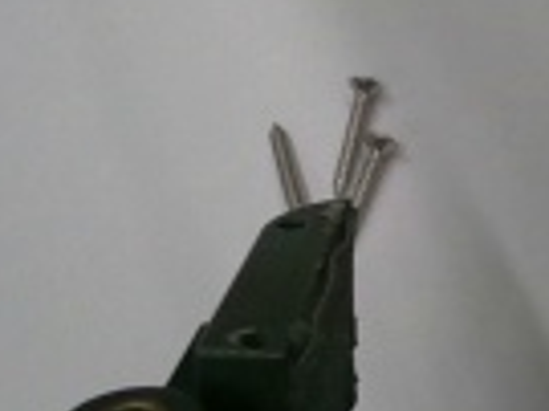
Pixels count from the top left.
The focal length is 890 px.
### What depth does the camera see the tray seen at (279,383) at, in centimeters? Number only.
not visible

### Camera-to-point (87,197) range, in centimeters? Number only.
18

### distance from camera to point (83,111), in centimeters? Number only.
19

### Need the closer of the screws seen at (355,124) and point (339,335) to the camera.
point (339,335)

